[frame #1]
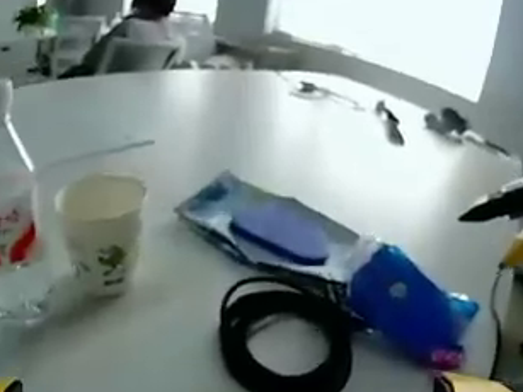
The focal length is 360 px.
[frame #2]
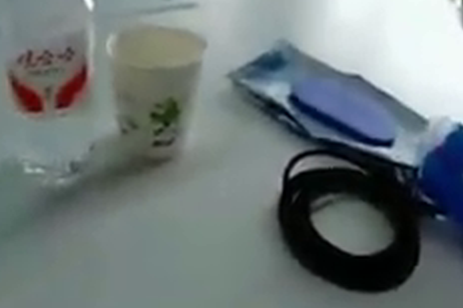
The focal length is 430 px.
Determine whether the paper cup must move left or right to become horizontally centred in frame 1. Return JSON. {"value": "right"}
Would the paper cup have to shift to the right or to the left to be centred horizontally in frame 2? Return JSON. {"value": "right"}
